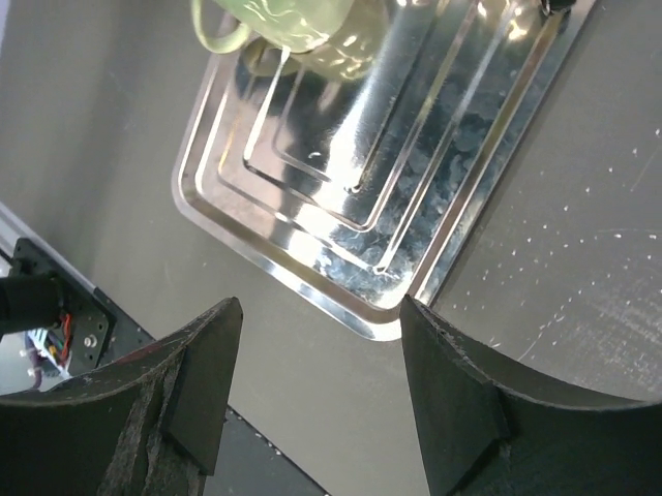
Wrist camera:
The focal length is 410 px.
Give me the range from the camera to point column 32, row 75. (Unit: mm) 491 millimetres
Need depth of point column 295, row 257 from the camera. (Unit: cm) 32.7 centimetres
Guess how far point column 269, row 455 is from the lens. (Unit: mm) 347 millimetres
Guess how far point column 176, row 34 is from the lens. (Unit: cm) 37.7 centimetres
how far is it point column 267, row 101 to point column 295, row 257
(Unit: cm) 13.1 centimetres
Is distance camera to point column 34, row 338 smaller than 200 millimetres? no
